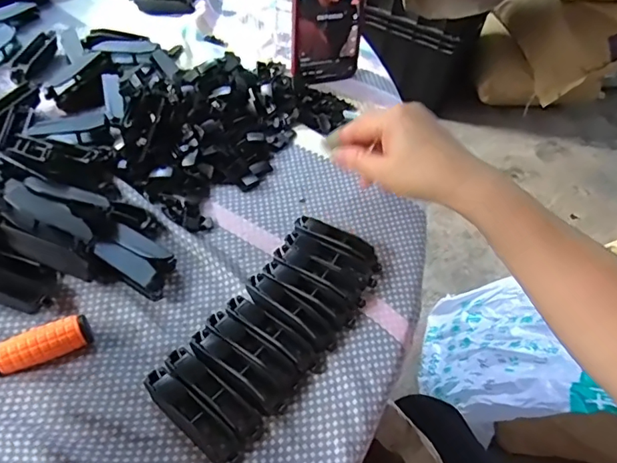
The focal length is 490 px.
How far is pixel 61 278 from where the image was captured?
1.172 ft

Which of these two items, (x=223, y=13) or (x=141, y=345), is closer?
(x=141, y=345)

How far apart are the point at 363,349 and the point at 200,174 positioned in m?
0.205

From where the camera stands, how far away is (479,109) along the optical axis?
6.587 feet

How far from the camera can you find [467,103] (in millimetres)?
2043

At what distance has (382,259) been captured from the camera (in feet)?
1.301

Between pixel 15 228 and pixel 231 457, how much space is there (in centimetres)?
21.3

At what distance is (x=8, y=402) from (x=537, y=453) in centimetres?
109.1

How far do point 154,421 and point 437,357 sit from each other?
38.42 inches

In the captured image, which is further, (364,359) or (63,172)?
(63,172)

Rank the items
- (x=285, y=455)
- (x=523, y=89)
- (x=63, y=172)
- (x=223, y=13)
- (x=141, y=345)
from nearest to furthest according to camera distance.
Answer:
(x=285, y=455) → (x=141, y=345) → (x=63, y=172) → (x=223, y=13) → (x=523, y=89)

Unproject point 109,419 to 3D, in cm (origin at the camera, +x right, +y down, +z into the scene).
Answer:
(-12.2, 11.5, 29.7)

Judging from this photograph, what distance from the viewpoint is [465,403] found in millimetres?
982

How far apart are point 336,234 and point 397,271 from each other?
57 mm

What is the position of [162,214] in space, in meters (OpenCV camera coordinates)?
(-0.117, -0.013, 0.397)

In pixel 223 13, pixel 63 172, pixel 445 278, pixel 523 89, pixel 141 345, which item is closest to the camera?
pixel 141 345

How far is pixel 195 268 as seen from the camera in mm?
373

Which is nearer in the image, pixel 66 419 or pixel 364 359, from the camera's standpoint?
pixel 66 419

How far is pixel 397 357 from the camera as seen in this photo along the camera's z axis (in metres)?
0.341

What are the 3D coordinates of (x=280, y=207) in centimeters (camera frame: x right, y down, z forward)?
(-2.4, -2.0, 42.7)

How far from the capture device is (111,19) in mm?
602

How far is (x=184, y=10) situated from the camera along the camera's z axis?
2.068ft

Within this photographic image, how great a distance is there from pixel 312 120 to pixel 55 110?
0.249 meters
